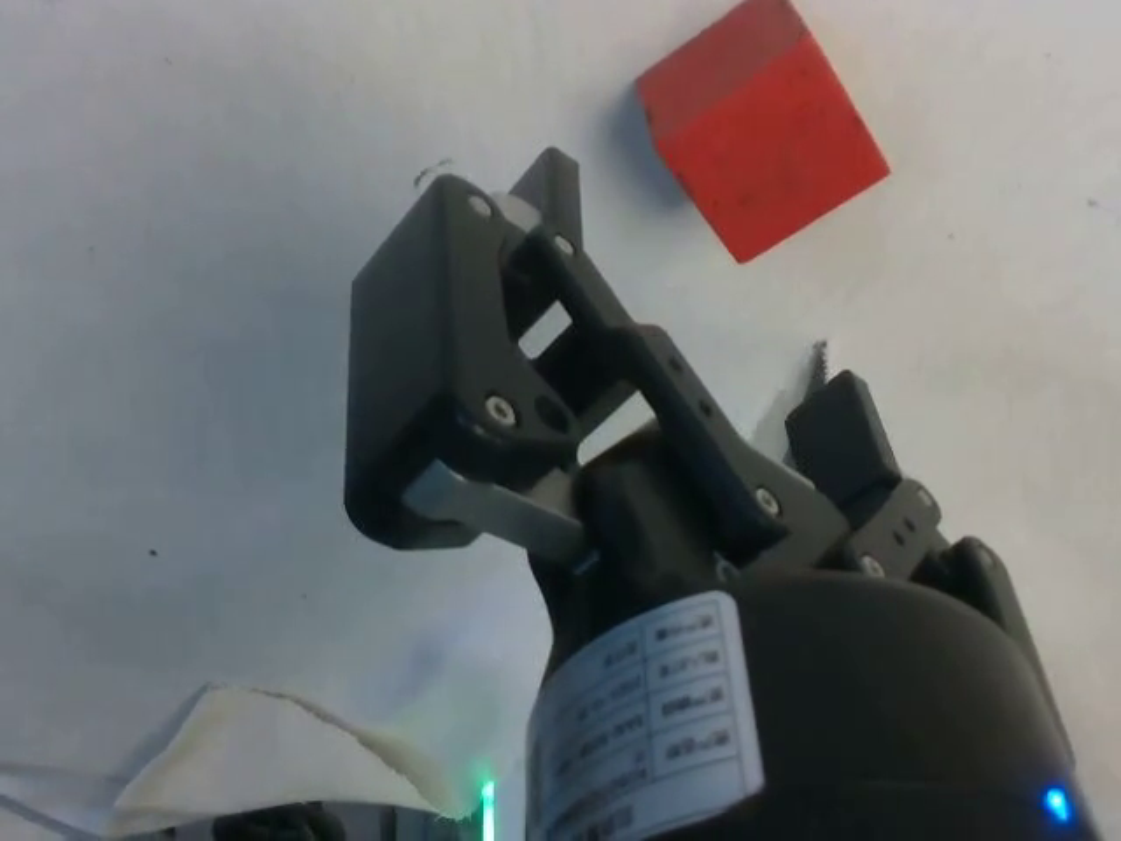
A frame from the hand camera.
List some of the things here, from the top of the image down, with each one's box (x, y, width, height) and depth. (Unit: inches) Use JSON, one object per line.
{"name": "red block", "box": [638, 0, 252, 263], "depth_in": 11.3}
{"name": "white paper piece", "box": [109, 687, 350, 149], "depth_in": 20.5}

